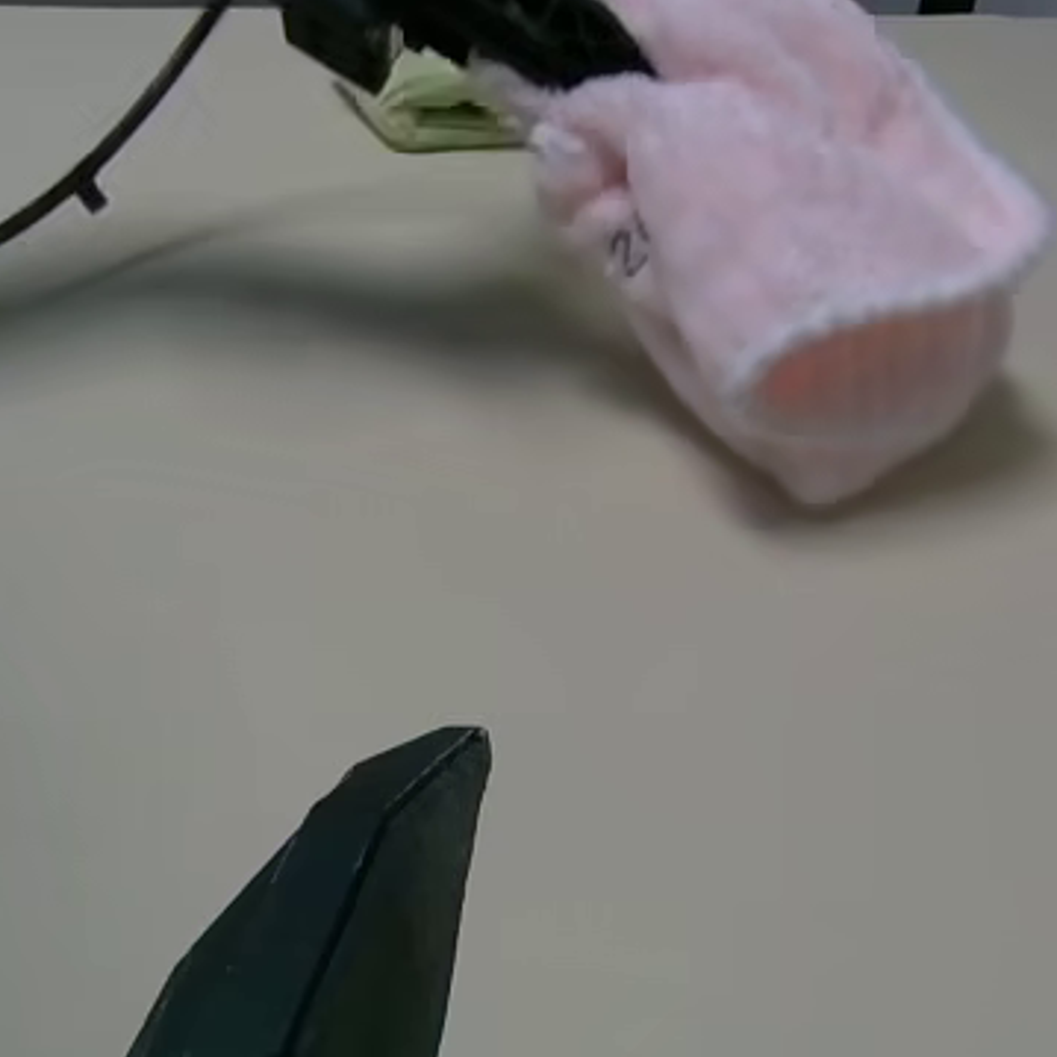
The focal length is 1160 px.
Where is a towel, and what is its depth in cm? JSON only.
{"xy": [805, 231], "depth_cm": 28.8}
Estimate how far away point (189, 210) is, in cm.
43.0
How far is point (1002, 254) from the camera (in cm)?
29.8
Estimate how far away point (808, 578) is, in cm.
28.8
